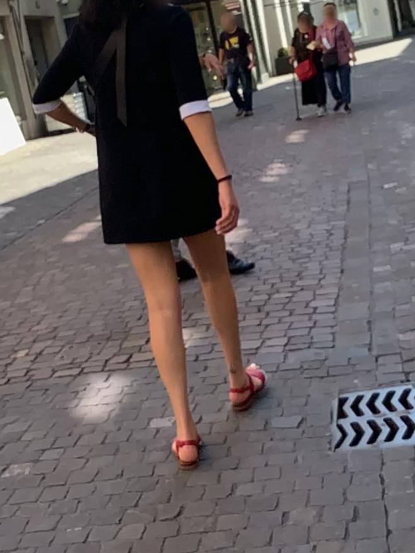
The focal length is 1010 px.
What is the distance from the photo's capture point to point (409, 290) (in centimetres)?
473

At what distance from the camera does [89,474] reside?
10.9 ft

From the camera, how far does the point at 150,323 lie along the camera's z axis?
10.7 ft

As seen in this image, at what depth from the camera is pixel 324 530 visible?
272 cm

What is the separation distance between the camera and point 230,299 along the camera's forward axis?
144 inches

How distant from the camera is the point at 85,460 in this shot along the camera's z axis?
136 inches

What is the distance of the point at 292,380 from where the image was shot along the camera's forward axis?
387 cm
